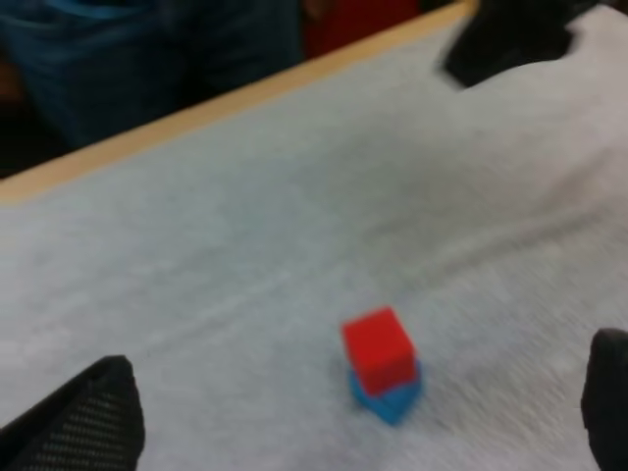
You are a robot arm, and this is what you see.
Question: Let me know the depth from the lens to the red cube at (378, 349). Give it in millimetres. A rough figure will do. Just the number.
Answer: 388

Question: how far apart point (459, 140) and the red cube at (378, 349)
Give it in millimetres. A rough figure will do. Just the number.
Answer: 289

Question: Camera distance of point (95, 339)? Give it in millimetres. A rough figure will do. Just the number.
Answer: 487

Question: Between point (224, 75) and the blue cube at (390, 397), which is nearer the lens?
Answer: blue cube at (390, 397)

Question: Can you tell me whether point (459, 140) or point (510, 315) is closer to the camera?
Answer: point (510, 315)

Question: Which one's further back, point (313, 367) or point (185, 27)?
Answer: point (185, 27)

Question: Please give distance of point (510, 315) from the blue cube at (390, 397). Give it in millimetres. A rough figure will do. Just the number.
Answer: 117

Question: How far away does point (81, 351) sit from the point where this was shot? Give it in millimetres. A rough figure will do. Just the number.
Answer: 481

